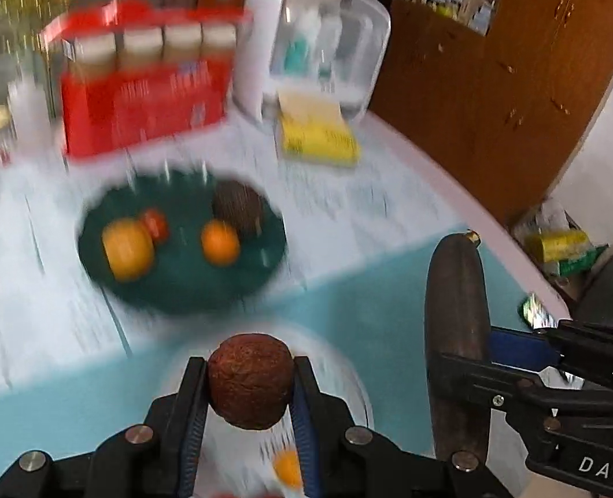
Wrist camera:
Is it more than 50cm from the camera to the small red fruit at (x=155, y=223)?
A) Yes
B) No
B) No
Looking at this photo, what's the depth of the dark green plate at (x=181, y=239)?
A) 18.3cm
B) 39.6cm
B) 39.6cm
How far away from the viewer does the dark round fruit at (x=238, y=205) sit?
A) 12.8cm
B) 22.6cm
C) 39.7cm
C) 39.7cm
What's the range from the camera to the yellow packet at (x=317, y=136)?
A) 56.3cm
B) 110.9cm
A) 56.3cm
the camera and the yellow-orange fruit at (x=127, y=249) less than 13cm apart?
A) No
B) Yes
A) No
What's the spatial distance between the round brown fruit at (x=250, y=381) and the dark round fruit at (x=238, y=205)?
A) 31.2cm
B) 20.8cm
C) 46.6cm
A) 31.2cm
